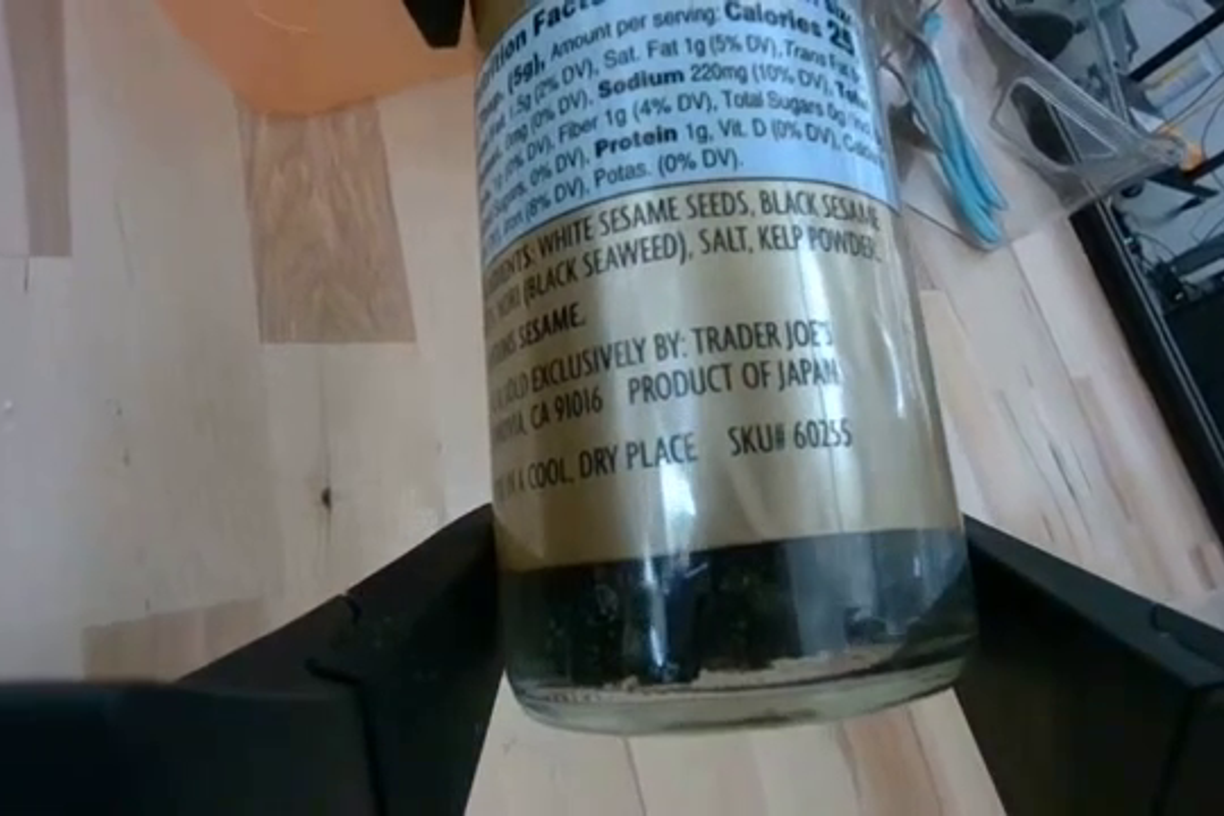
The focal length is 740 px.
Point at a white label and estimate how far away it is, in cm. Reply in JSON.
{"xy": [644, 94], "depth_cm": 7.8}
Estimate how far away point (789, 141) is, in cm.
7.9
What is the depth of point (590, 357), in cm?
7.6
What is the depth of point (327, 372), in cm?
22.5
